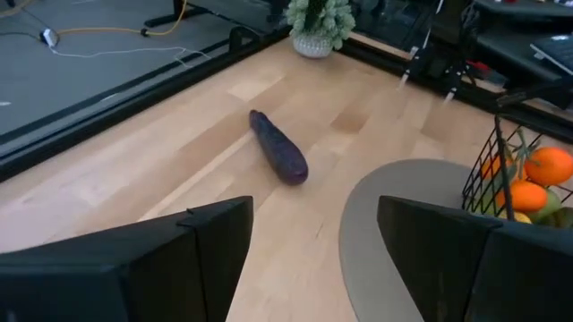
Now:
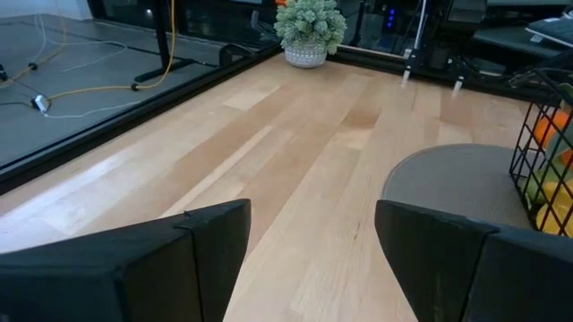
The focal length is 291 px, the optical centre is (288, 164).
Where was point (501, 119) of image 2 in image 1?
[478, 138]
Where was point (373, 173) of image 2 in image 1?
[346, 180]
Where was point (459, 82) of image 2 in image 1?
[451, 94]
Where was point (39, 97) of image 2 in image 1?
[48, 31]
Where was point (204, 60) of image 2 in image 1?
[218, 10]
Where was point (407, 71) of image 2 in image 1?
[406, 74]
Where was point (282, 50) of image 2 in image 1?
[290, 37]
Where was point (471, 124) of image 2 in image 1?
[448, 140]
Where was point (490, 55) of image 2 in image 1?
[493, 64]
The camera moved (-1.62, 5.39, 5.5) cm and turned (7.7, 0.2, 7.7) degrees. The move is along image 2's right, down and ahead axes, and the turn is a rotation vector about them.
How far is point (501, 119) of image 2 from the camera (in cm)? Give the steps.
In image 1: (478, 138)
Lens distortion: small
Corrected for the turn = (478, 138) rotated by (-7.7, -0.2, -7.7) degrees = (472, 152)
Parallax in y = 152 - 119 = 33 px
Pixels from centre = 152 - 164 = -12 px
Depth = (focal length · move down - pixels from centre · move ahead) / parallax = (291 · 5.39 - (-12) · 5.5) / 33 = (1568.49 - (-66)) / 33 = 1634.49 / 33 = 49.5 cm
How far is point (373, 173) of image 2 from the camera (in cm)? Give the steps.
In image 1: (346, 180)
Lens distortion: small
Corrected for the turn = (346, 180) rotated by (-7.7, -0.2, -7.7) degrees = (350, 212)
Parallax in y = 212 - 173 = 39 px
Pixels from centre = 212 - 164 = 48 px
Depth = (focal length · move down - pixels from centre · move ahead) / parallax = (291 · 5.39 - 48 · 5.5) / 39 = (1568.49 - 264) / 39 = 1304.49 / 39 = 33.4 cm
